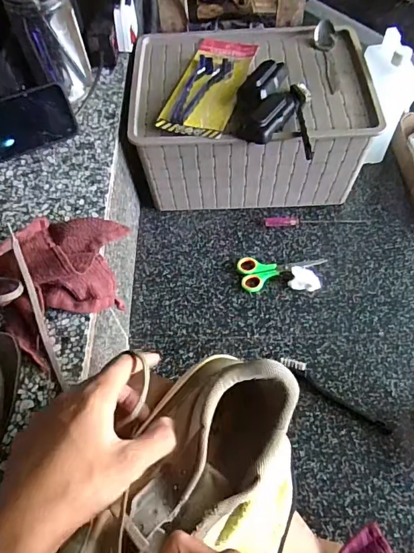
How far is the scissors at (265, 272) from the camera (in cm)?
72.8
